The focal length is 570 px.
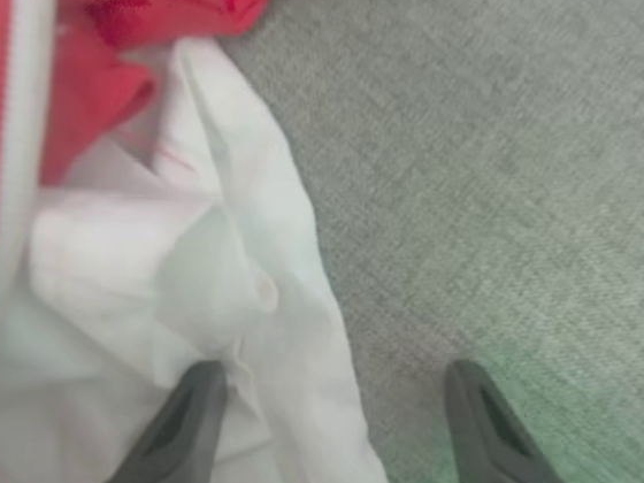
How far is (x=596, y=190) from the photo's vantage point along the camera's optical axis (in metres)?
0.116

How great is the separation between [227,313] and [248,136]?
0.031m

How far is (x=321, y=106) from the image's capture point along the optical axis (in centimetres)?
11.0

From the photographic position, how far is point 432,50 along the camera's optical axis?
0.117 meters

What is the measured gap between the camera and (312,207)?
0.345 feet

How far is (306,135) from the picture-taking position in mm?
108

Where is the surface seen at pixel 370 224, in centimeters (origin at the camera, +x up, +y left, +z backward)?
(0.3, -0.9, -10.7)

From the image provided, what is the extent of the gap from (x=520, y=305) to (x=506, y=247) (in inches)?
0.45

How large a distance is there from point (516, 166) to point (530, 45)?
27mm

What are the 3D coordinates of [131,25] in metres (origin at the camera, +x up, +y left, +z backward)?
(0.034, 0.030, -0.092)

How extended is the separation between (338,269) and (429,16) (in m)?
0.056

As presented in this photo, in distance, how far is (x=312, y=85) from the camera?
0.111 m

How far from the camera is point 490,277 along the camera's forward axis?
0.108m

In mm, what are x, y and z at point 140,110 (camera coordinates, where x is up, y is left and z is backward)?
(21, 30, -94)

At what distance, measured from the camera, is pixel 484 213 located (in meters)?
0.111

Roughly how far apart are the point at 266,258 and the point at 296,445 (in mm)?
31

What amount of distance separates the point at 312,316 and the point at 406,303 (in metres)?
0.019

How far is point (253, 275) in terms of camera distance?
0.092 meters
